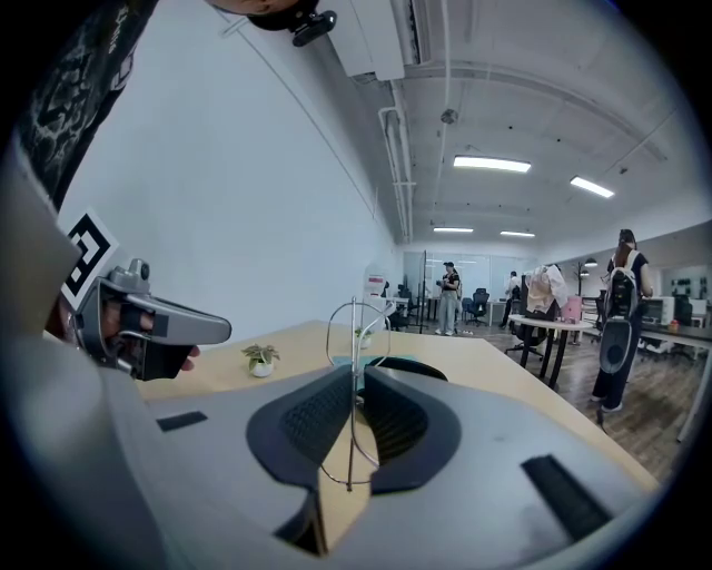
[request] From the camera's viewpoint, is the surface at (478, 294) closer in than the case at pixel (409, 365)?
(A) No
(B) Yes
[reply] (A) No
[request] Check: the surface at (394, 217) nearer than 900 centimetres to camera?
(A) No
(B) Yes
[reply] (B) Yes
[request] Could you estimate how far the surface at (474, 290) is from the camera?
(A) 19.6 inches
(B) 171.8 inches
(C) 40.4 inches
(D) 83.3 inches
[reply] (B) 171.8 inches
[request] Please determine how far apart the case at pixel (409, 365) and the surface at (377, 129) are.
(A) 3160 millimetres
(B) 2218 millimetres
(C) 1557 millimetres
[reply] (A) 3160 millimetres
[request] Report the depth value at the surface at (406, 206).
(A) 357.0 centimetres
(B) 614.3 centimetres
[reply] (A) 357.0 centimetres
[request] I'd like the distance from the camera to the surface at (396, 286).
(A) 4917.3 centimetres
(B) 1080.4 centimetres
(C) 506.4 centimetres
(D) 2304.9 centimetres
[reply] (C) 506.4 centimetres
